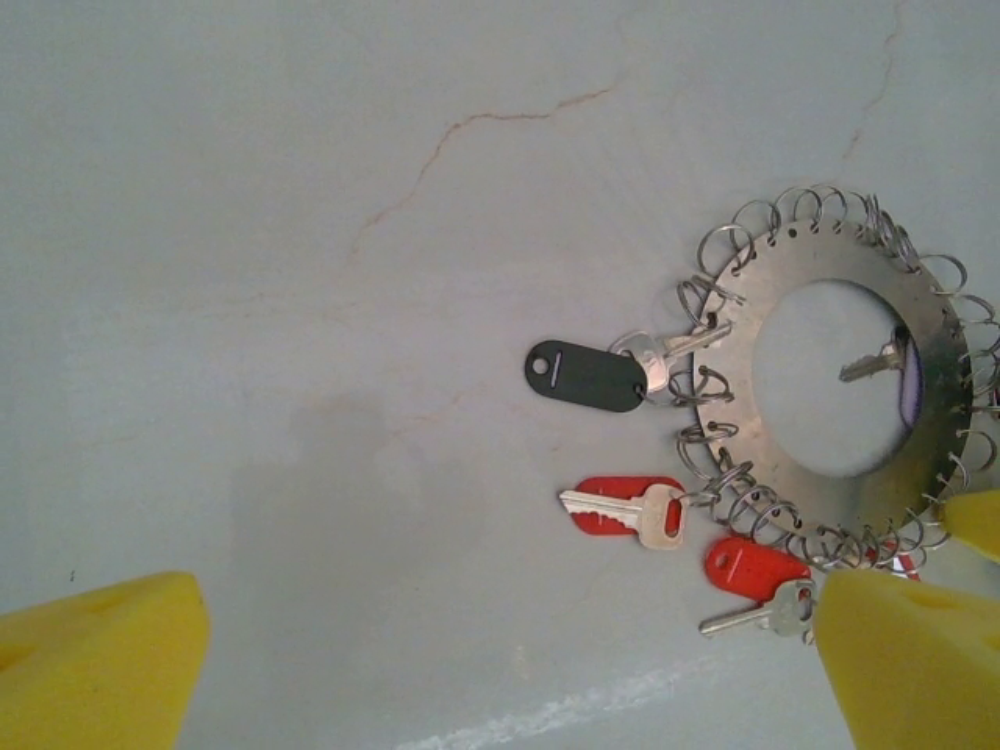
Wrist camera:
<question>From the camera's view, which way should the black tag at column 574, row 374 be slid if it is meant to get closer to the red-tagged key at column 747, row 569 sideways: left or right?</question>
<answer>Right</answer>
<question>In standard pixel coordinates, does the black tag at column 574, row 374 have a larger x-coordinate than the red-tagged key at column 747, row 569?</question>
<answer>No</answer>
